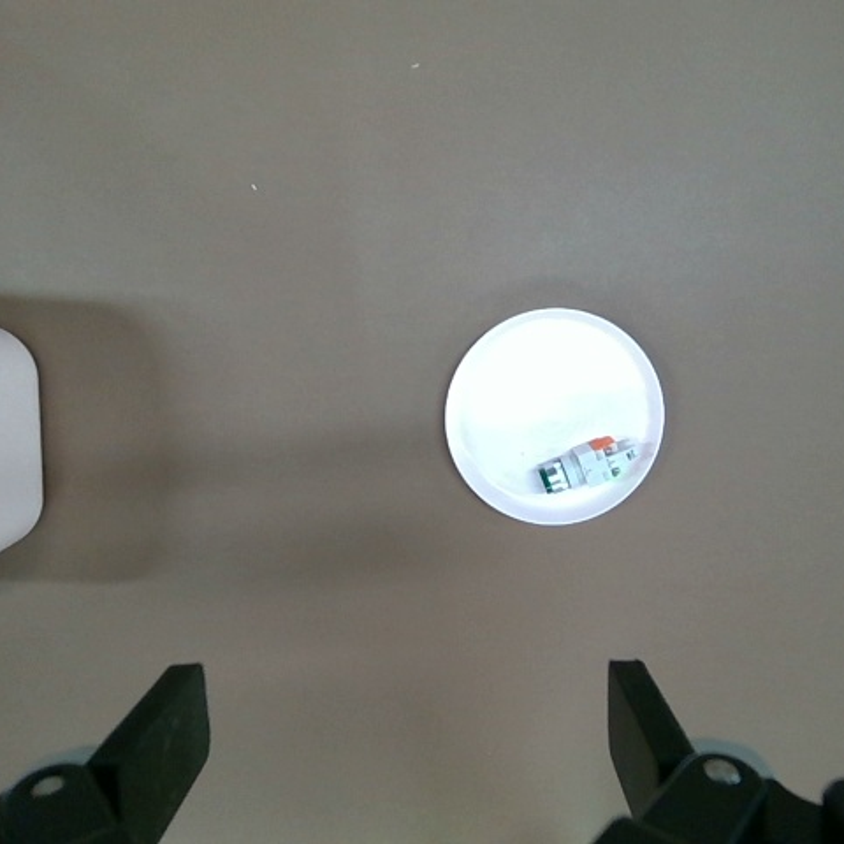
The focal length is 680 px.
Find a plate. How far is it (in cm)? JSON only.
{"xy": [556, 378], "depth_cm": 58.8}
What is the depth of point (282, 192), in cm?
57.5
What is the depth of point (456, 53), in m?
0.556
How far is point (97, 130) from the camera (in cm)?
57.2
